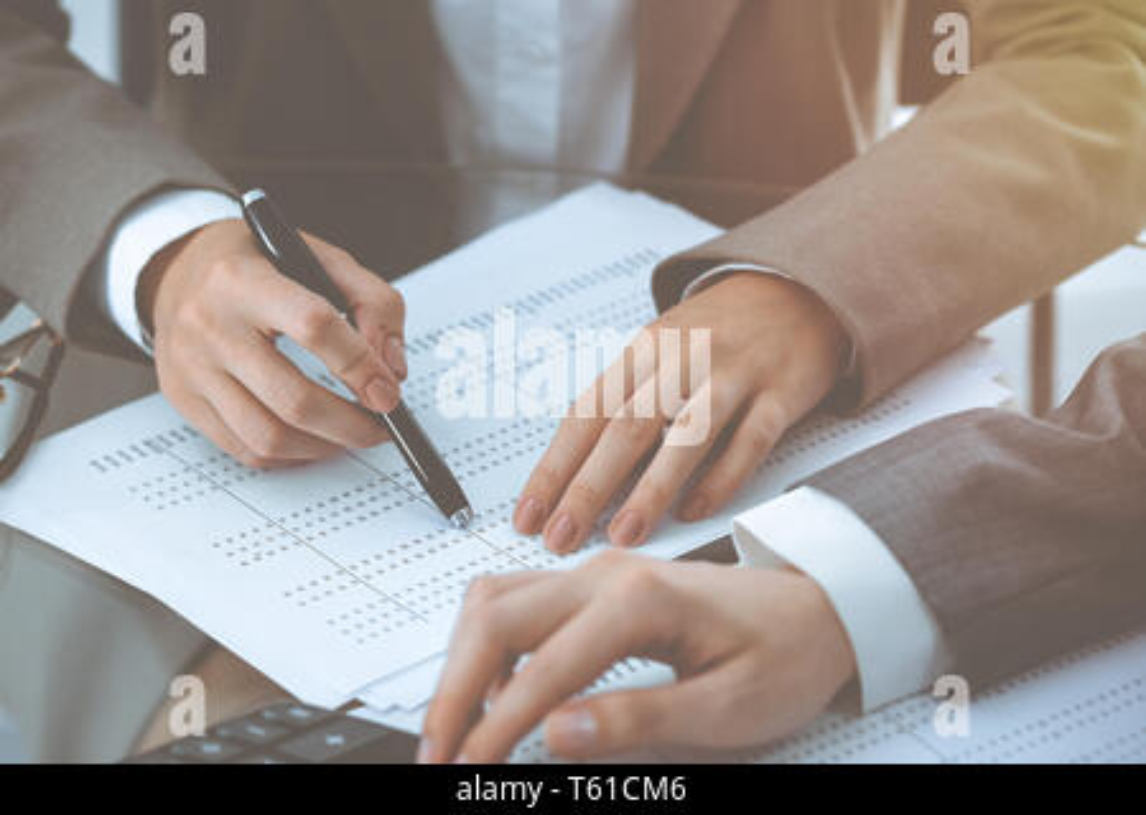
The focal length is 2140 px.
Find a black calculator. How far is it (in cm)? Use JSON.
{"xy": [289, 739], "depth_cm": 70.6}
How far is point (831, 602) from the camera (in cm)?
73.8
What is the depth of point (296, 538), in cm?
83.1
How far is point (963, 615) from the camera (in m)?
0.746
